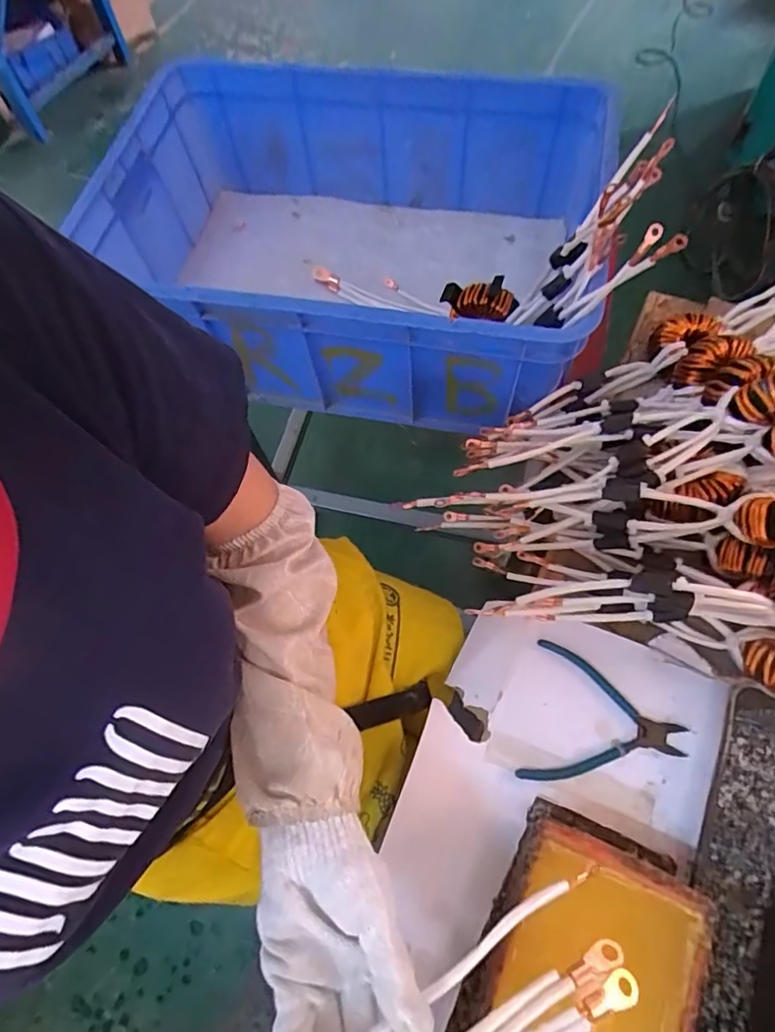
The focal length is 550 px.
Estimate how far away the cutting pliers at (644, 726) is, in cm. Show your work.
Edge pixels: (538, 640), (686, 756)
Real span across the line of sight ≈ 17.1 cm
Span in pixels = sqrt((686 - 538)^2 + (756 - 640)^2) = 188 px
Distance = focal length * real span / span in pixels = 550 * 17.1 / 188 = 50.0 cm
